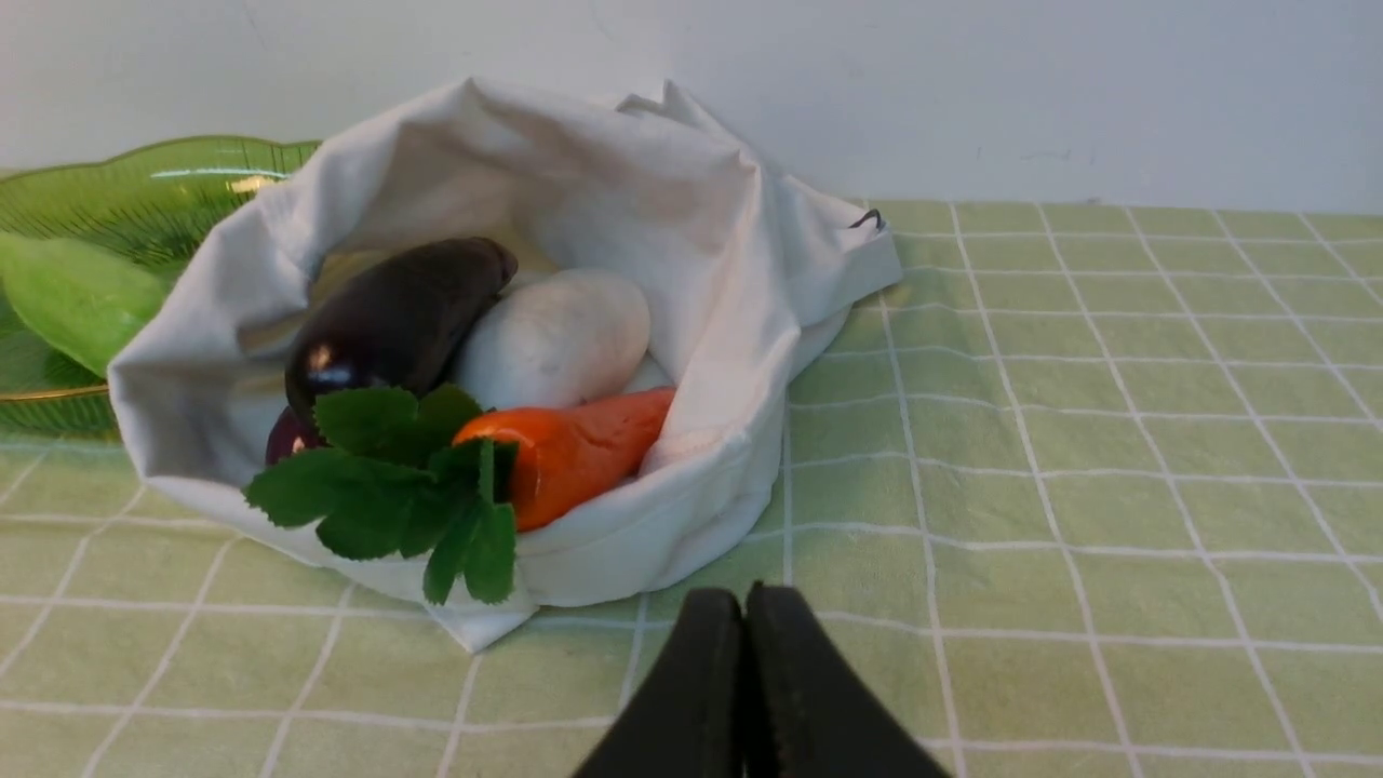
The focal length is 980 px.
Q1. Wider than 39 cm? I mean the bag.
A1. no

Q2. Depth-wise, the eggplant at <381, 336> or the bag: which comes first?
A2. eggplant

